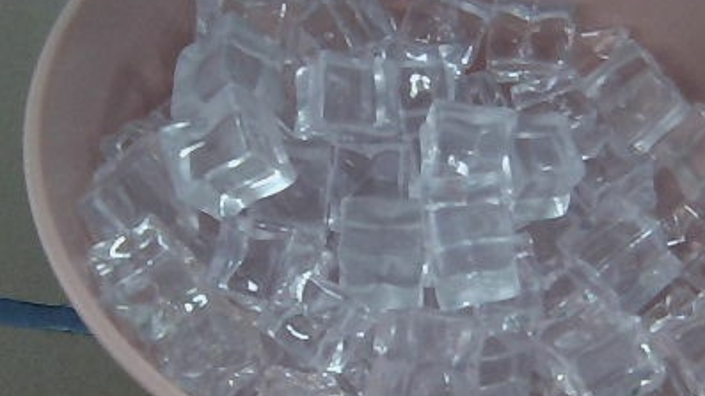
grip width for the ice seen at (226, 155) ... 3.0 cm
